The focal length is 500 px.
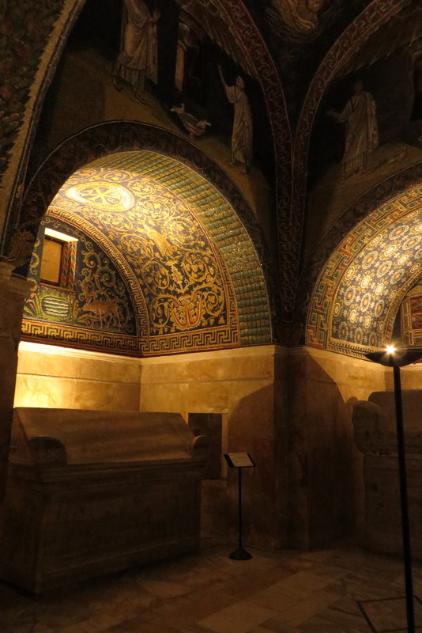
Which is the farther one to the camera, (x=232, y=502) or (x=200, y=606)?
(x=232, y=502)

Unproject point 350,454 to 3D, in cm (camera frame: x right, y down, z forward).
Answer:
(199, 197, 710)

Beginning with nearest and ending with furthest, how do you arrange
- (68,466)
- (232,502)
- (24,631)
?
(24,631) < (68,466) < (232,502)

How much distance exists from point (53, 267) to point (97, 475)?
3.47 m

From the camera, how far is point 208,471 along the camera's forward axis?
22.1 feet

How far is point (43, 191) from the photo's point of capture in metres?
4.26

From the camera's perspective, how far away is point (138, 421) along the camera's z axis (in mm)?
5688

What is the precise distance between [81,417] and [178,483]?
4.33ft

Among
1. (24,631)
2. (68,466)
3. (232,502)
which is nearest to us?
(24,631)

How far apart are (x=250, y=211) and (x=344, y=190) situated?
1.32 m

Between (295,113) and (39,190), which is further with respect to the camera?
(295,113)

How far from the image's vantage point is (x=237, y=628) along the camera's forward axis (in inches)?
151

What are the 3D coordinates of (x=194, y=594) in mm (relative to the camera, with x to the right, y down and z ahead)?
(-153, 2507, 4484)

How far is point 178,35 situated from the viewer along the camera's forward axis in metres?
5.79

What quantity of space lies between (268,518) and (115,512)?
217 centimetres

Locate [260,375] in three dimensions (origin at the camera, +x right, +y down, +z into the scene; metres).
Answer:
(0.65, 0.77, 6.51)

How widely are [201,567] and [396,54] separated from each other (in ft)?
21.4

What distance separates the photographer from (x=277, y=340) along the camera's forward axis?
6539 mm

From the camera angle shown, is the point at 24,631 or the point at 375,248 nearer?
the point at 24,631

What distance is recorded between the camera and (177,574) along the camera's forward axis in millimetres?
4930

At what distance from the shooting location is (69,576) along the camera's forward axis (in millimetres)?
4371

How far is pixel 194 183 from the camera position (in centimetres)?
598

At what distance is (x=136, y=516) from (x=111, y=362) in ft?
9.45
